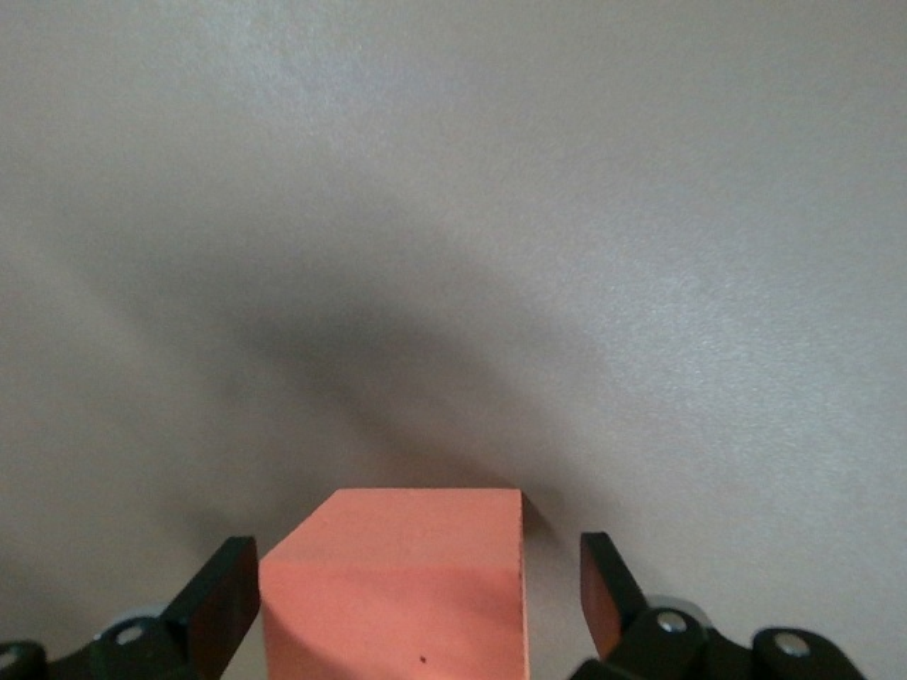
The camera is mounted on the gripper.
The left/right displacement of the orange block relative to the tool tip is 0.3 cm left.
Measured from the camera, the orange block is 11.8 cm away.
